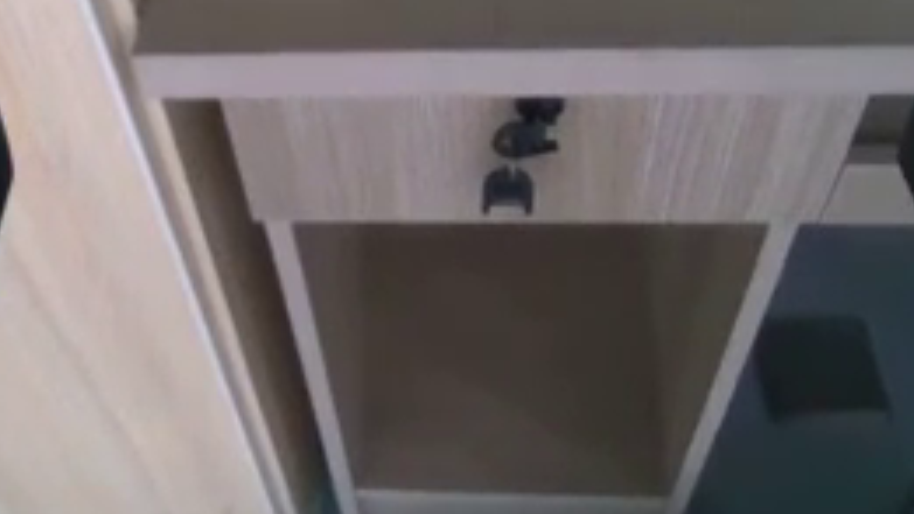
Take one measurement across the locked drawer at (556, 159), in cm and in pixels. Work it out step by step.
Real span ≈ 28.5 cm
Endpoints: (239, 159), (842, 159)
Apparent span = 842 - 239 = 603 px
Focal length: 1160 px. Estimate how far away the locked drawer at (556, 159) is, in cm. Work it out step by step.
Depth = focal length · real span / apparent span = 1160 · 28.5 / 603 = 54.8 cm
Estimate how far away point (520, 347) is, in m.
1.022
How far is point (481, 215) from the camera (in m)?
0.551
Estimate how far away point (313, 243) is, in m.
0.699
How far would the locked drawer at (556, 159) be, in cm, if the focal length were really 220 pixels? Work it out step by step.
Depth = focal length · real span / apparent span = 220 · 28.5 / 603 = 10.4 cm
